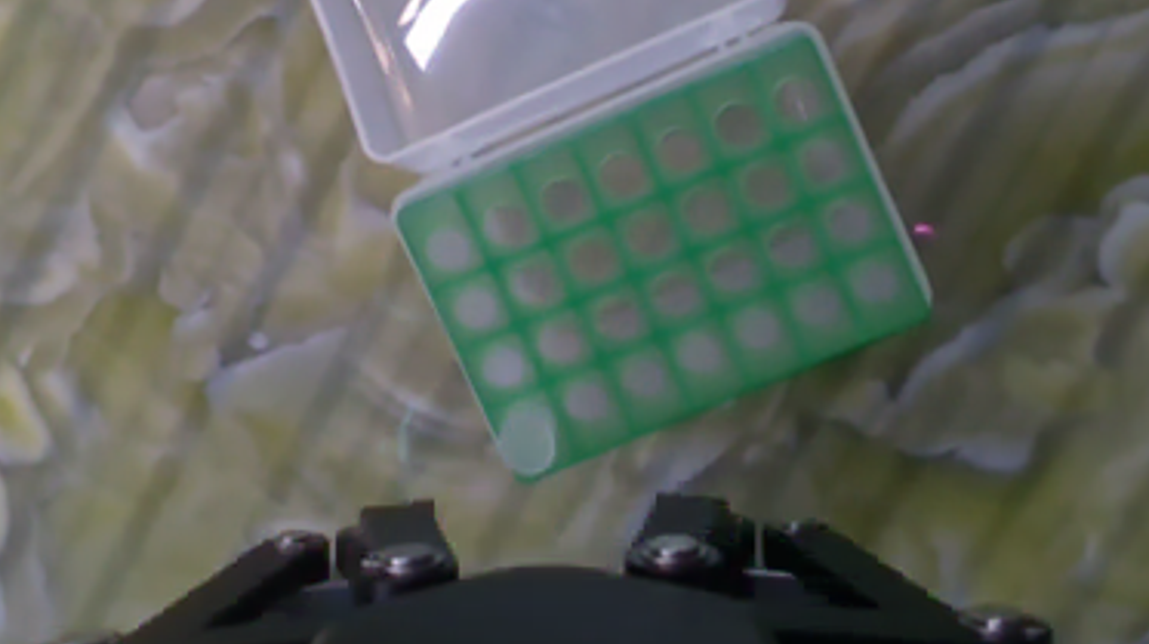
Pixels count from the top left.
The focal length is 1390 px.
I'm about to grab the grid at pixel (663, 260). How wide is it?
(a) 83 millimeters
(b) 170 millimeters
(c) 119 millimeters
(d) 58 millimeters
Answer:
a
